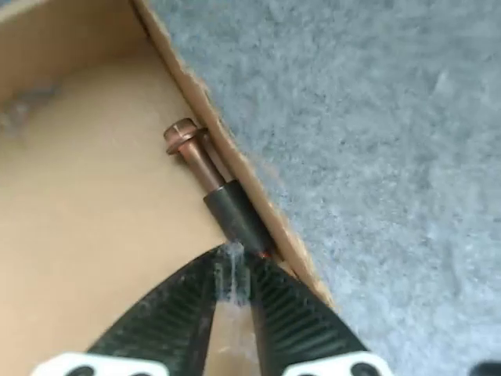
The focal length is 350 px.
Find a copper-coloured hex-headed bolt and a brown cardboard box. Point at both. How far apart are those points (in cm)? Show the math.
Copper-coloured hex-headed bolt: pixel (182, 135), depth ~ 15.9 cm
Brown cardboard box: pixel (102, 213), depth ~ 17.2 cm
Difference in the image plane ~ 5.5 cm
Depth difference = 17.2 - 15.9 = 1.3 cm
Distance = sqrt(difference in the image plane**2 + depth difference**2) = sqrt(5.5**2 + 1.3**2) = 5.7 cm
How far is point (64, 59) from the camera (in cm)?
16.1
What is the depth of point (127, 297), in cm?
17.0
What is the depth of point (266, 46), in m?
0.163
